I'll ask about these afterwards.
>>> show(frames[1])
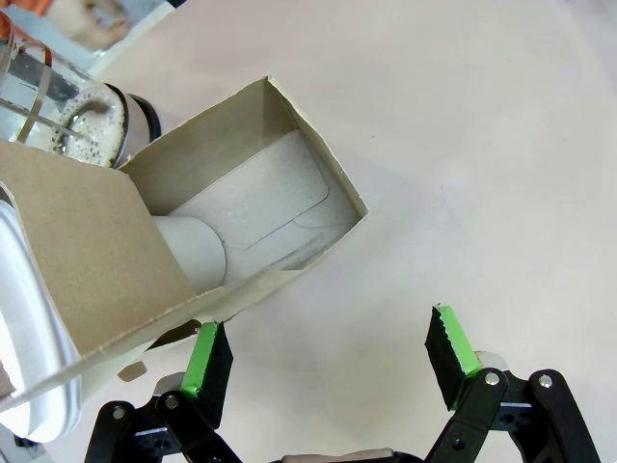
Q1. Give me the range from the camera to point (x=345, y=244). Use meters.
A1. 0.24

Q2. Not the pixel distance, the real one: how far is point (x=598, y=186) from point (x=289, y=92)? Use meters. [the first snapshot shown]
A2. 0.26

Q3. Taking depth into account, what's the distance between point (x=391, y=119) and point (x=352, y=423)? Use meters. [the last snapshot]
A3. 0.22

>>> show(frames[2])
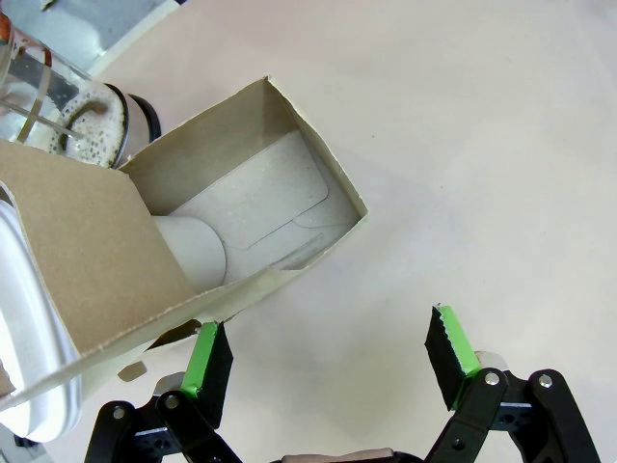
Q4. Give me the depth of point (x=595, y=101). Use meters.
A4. 0.21

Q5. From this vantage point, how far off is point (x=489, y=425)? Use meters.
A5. 0.07

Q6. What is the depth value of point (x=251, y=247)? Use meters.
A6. 0.25

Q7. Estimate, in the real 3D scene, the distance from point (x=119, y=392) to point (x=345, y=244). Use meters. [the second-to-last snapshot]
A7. 0.24

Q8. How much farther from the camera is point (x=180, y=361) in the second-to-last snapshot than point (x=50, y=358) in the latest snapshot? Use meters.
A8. 0.18

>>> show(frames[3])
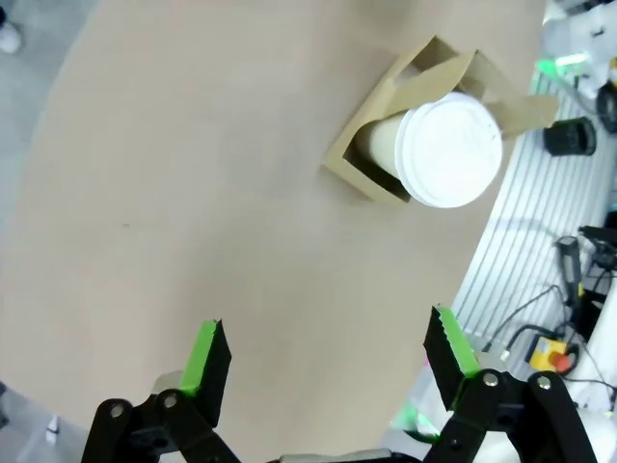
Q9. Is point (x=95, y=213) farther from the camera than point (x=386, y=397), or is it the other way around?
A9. point (x=386, y=397)

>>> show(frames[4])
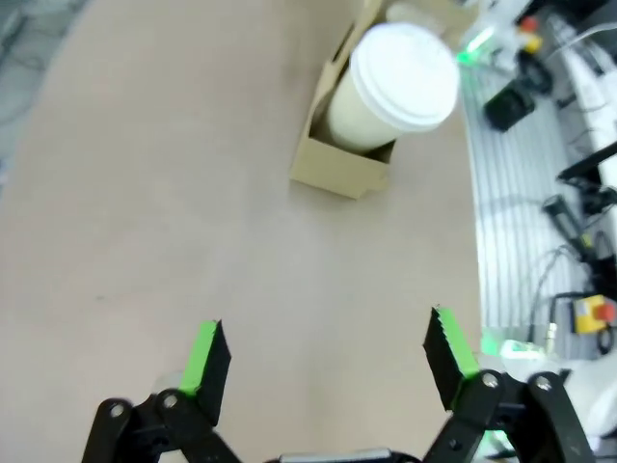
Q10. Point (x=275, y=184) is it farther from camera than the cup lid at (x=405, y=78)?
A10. Yes

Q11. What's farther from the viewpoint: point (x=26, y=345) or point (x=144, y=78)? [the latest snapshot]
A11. point (x=144, y=78)

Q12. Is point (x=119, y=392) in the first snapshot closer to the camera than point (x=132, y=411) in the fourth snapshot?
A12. No

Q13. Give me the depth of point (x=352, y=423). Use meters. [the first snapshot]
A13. 0.23

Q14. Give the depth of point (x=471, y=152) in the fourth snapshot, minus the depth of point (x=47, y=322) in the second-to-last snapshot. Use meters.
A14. 0.29

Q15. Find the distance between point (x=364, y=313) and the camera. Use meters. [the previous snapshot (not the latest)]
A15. 0.44

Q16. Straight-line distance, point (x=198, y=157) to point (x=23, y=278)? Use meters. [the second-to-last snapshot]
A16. 0.30

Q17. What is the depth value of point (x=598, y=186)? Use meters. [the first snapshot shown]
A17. 0.21

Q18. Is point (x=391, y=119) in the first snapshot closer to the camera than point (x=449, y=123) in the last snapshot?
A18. Yes

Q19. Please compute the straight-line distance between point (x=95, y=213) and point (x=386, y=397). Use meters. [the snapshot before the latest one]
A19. 0.47

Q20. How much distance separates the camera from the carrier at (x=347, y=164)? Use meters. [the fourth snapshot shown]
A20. 0.33

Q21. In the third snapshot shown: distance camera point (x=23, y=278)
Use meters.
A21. 0.36

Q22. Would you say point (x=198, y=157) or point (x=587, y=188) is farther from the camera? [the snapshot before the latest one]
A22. point (x=587, y=188)

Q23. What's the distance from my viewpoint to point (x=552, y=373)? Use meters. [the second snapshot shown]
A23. 0.08

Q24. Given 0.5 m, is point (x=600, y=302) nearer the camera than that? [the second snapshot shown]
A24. Yes

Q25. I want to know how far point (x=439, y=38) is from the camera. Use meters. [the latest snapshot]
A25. 0.25

